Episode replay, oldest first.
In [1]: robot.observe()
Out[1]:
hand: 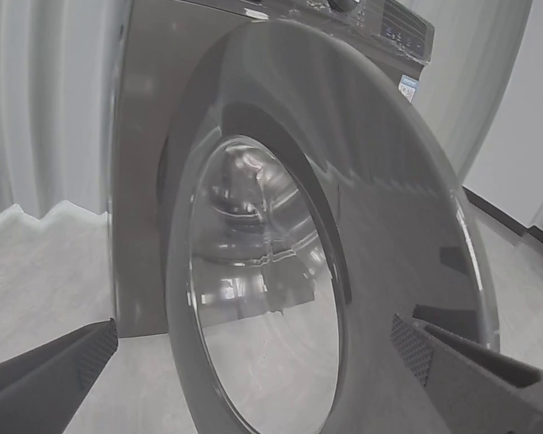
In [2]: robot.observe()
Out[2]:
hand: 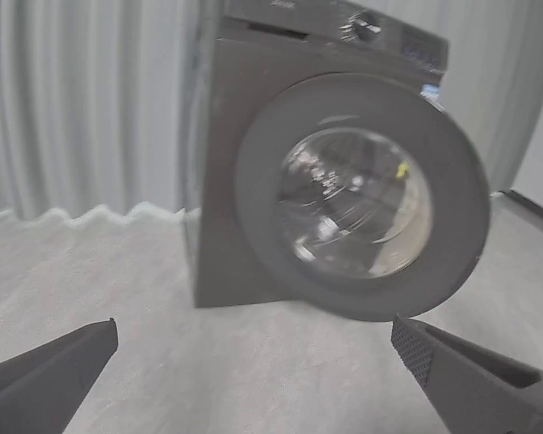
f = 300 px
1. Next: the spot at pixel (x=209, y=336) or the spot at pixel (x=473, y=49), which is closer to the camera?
the spot at pixel (x=209, y=336)
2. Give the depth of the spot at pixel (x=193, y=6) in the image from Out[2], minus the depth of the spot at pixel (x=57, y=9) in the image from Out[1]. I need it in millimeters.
247 millimetres
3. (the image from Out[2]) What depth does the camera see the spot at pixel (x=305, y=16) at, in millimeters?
471 millimetres
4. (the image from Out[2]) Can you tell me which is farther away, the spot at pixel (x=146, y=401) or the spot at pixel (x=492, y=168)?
the spot at pixel (x=492, y=168)
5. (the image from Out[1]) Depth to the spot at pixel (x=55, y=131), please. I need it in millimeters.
739 millimetres
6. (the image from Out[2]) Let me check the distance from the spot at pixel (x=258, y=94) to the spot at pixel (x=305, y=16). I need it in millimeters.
177 millimetres
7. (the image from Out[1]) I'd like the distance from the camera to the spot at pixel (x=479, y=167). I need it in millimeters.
2280 millimetres
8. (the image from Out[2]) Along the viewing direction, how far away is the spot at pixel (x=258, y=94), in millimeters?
538 millimetres
